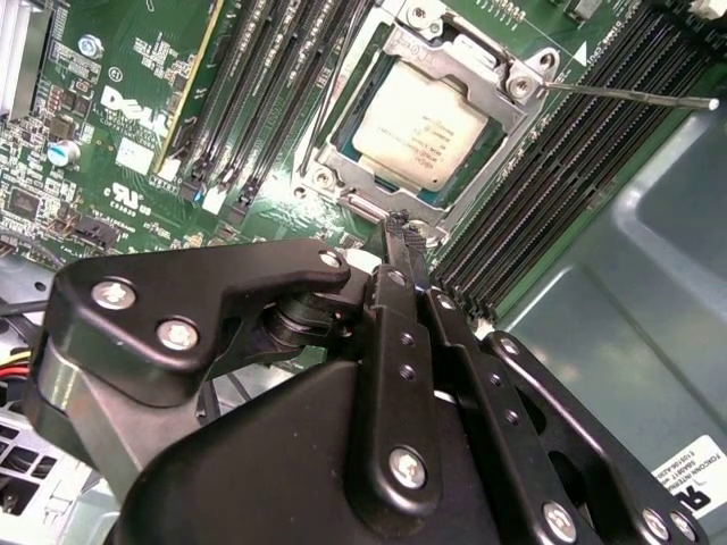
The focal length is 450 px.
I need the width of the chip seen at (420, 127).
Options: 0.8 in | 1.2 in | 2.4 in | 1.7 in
1.7 in
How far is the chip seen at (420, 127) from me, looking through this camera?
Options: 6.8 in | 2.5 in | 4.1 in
6.8 in
